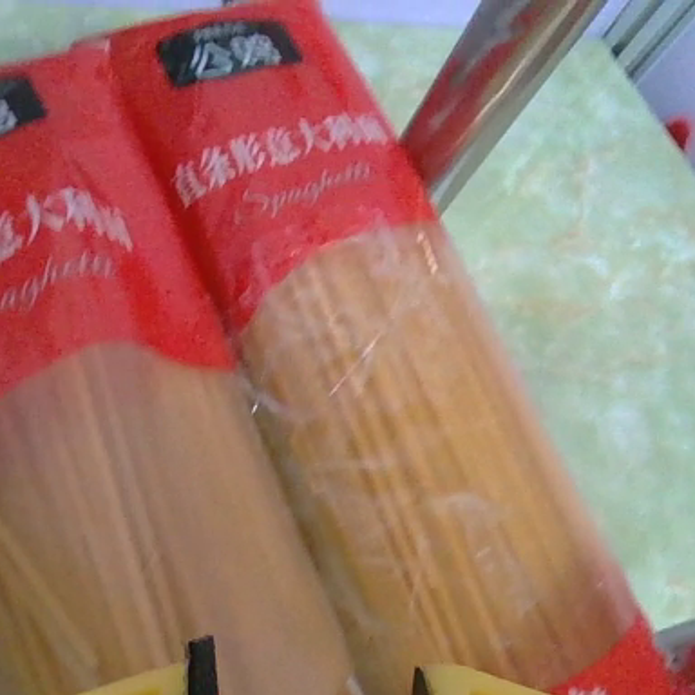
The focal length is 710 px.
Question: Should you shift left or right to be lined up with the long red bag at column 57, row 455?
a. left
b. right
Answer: a

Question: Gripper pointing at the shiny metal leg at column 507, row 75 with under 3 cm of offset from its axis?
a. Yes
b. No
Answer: b

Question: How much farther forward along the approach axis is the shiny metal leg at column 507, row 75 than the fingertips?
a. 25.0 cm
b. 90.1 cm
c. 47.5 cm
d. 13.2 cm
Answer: d

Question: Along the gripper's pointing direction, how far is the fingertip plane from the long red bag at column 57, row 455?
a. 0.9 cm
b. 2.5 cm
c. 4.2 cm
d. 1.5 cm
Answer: c

